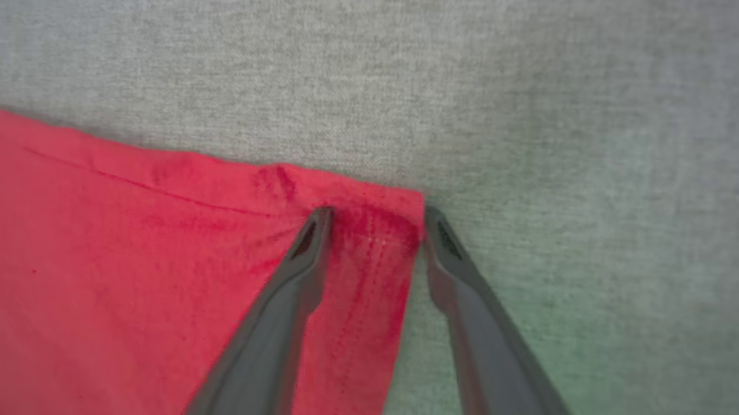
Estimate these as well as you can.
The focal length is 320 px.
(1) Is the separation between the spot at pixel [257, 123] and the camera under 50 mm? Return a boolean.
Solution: false
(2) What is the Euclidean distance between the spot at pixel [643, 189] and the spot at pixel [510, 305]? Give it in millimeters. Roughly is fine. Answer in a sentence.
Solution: The spot at pixel [643, 189] and the spot at pixel [510, 305] sit about 48 mm from each other.
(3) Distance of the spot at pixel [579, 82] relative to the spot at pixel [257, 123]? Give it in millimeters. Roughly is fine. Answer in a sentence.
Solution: The spot at pixel [257, 123] and the spot at pixel [579, 82] sit about 93 mm from each other.
